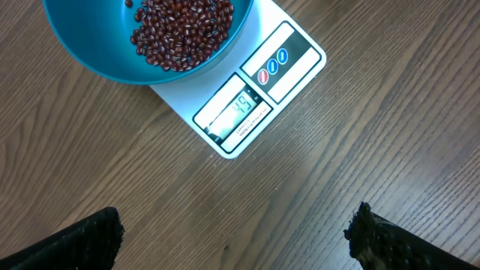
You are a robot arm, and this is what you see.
Robot: what's my move to the bowl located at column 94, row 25 in my own frame, on all axes? Give it in centimeters.
13.5 centimetres left / 6.6 centimetres up / 17.4 centimetres forward
tcp to the display located at column 242, row 105 along the approach axis, how far
Give it in centimeters.
17.1 centimetres
Determine whether the white scale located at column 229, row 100 is within 30 centimetres of the end-effector fingertips.
yes
Sideways distance, fingertips to the display located at column 242, row 105? Give it in centimeters.
0.2 centimetres right
